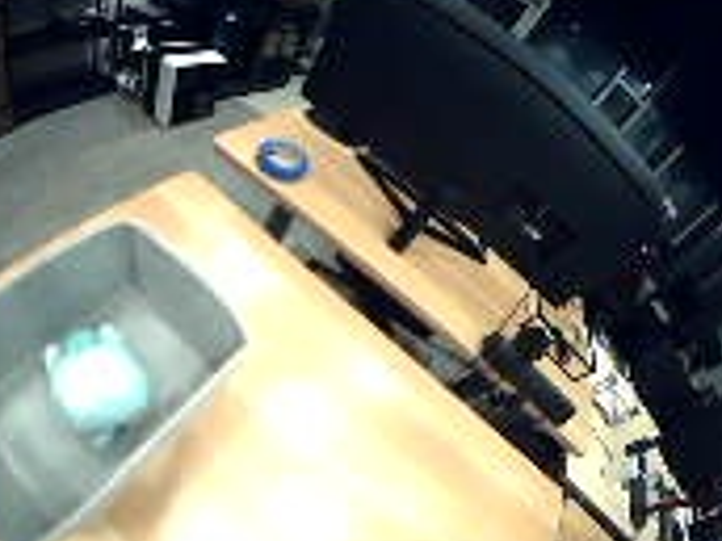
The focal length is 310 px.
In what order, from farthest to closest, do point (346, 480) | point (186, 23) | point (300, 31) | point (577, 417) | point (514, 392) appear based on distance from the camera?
point (300, 31), point (186, 23), point (577, 417), point (514, 392), point (346, 480)

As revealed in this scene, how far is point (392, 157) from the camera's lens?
26.97 inches

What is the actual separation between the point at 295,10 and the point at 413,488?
10.824ft

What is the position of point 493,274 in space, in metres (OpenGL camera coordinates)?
(0.373, -0.013, -0.871)

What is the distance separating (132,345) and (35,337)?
0.459 feet

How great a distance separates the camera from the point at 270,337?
0.510m

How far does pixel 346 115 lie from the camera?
2.201 ft

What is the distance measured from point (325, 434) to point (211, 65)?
85.17 inches

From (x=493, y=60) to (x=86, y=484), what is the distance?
2.966ft

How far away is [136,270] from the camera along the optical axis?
0.385 m

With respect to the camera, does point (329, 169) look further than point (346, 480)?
Yes

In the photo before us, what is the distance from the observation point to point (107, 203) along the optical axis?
4.034ft

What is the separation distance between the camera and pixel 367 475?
45.5 cm

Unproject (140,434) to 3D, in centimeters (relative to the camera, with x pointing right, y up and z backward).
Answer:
(-27.7, -21.6, -31.8)

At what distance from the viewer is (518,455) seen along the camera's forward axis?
636 mm

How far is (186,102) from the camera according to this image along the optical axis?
171.1 cm

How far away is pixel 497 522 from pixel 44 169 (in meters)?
2.288

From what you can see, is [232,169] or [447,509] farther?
[232,169]

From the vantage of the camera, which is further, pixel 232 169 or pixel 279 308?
pixel 232 169

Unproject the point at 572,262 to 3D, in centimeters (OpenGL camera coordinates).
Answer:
(47.2, 1.7, -64.1)

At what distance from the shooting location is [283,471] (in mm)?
398

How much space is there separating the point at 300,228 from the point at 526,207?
4.361ft

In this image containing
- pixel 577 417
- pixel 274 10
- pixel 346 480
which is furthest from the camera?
pixel 274 10
